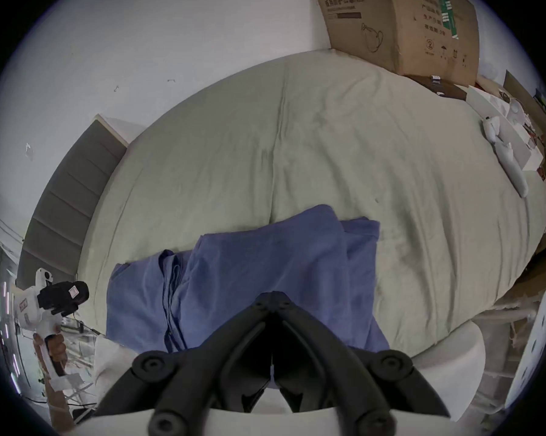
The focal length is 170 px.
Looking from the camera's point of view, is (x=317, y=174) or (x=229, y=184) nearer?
(x=317, y=174)

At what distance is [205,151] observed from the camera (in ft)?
1.139

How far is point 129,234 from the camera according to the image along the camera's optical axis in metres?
0.320

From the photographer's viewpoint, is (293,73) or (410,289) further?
(293,73)

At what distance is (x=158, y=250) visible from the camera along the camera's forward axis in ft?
0.843

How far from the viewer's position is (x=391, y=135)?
218 mm

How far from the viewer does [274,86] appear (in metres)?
0.422

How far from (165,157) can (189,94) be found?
2.287 ft

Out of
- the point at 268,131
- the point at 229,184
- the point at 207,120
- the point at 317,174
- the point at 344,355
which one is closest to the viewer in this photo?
the point at 344,355

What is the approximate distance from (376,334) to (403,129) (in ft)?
1.010

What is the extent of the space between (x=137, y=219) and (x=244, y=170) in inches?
11.61

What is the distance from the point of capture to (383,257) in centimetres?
15.2

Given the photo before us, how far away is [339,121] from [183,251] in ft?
1.099

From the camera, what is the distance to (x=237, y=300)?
0.157m

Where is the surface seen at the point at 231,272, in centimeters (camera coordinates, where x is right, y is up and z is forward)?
(-4.3, -5.8, 17.3)

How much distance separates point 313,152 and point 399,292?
216 mm

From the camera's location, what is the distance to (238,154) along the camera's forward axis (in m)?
0.298

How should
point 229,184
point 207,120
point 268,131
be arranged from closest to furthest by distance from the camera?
point 229,184
point 268,131
point 207,120

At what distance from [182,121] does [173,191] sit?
0.414 metres

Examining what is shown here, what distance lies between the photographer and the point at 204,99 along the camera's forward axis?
598mm

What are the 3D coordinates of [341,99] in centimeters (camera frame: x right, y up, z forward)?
(14.8, 25.4, 29.6)

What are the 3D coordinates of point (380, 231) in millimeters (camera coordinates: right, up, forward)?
(117, -14, 165)

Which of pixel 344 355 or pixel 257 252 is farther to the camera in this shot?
pixel 257 252
